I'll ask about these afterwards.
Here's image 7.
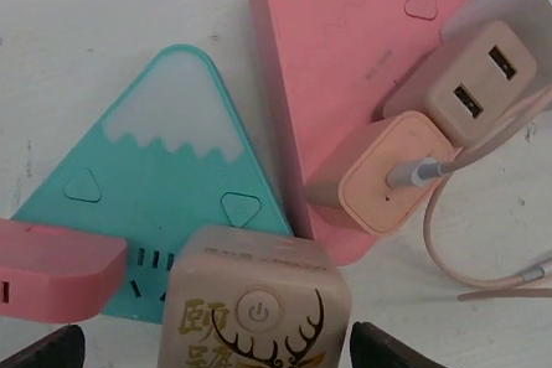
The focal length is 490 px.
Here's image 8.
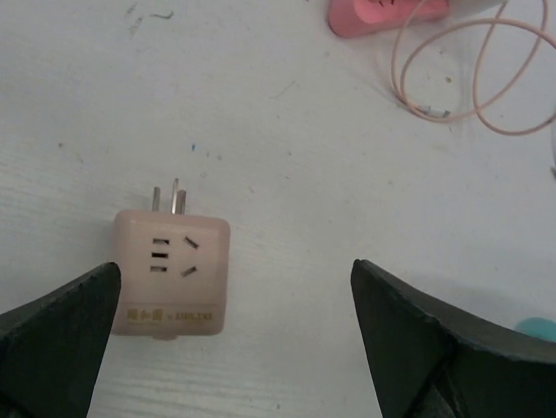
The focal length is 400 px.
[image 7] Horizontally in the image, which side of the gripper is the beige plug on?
right
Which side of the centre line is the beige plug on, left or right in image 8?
left
